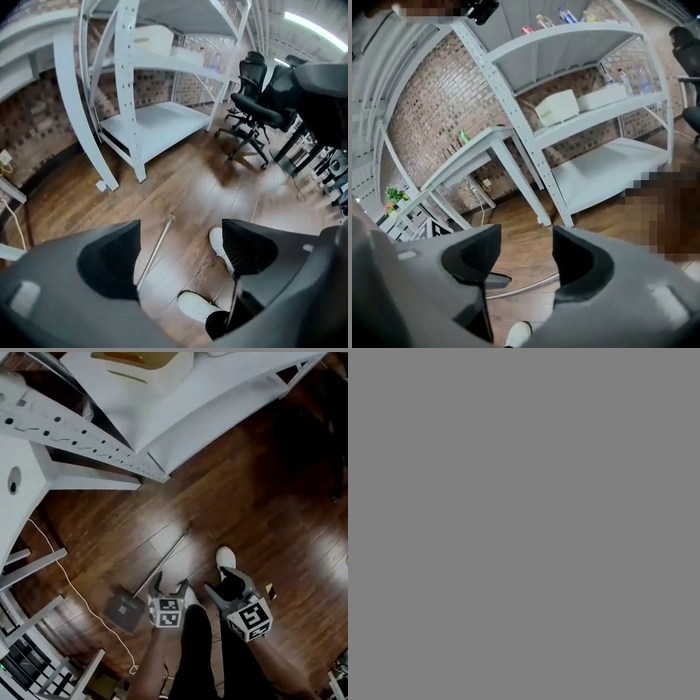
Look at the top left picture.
In terms of distance to the camera, between the spot at (180,184) and the handle at (158,243) the larger belongs to the spot at (180,184).
In terms of distance to the camera, between the spot at (258,171) and the spot at (147,242) the larger belongs to the spot at (258,171).
In terms of distance to the camera, between the spot at (187,254) and the spot at (187,167) the larger belongs to the spot at (187,167).
In terms of distance to the camera, between the spot at (185,103) and the spot at (122,196) the larger belongs to the spot at (185,103).
The handle at (158,243) and the spot at (187,167) are 518 mm apart.
The actual distance between the spot at (122,196) and the spot at (147,242) is close to 283 mm.
